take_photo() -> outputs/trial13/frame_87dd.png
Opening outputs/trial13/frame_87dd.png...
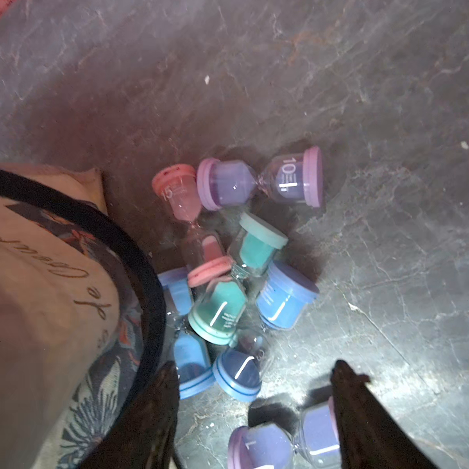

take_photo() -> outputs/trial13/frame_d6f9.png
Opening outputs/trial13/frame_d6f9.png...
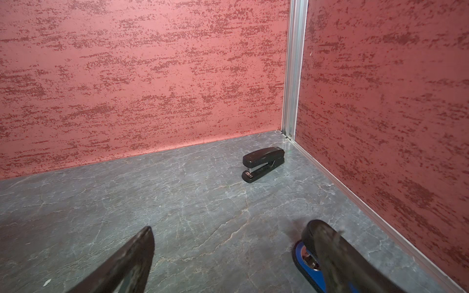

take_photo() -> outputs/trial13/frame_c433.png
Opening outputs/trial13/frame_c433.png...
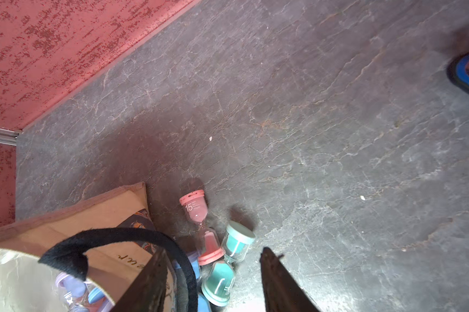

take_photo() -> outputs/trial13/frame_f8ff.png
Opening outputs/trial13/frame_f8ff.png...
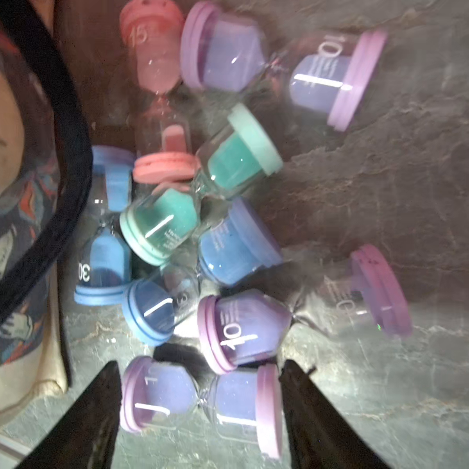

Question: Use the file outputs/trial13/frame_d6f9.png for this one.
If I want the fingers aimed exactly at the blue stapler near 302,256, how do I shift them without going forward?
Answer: right: 0.085 meters, down: 0.116 meters

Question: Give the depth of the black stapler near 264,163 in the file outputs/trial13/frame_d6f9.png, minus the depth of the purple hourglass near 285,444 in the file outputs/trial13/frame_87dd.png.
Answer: 0.132 meters

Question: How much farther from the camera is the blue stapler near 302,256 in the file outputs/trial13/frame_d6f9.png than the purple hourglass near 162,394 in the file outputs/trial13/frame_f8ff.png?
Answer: 0.028 meters

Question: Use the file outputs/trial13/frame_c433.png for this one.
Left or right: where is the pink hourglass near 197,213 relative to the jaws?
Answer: left

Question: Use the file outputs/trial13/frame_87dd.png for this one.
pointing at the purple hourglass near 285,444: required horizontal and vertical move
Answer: right: 0.026 meters, down: 0.145 meters

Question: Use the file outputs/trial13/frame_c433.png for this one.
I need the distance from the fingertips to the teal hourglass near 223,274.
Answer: roughly 0.207 meters

